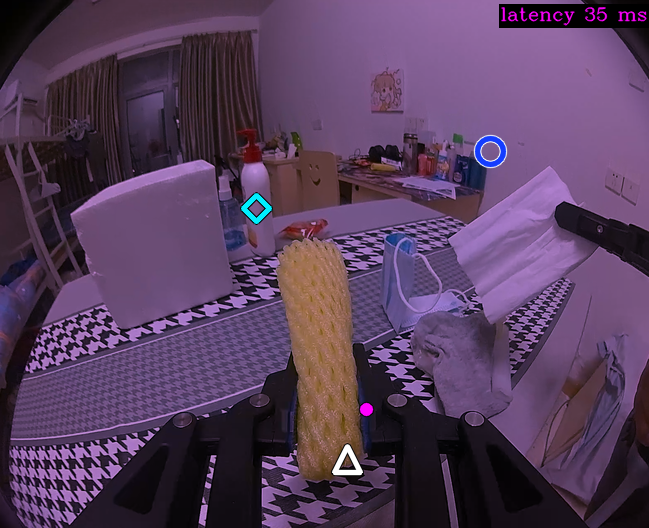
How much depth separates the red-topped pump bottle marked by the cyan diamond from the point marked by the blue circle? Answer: approximately 597 mm
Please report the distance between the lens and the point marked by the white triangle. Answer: approximately 61 mm
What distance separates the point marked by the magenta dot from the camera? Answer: approximately 71 mm
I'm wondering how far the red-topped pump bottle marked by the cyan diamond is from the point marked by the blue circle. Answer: approximately 1174 mm
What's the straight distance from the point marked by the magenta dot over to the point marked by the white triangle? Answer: approximately 18 mm
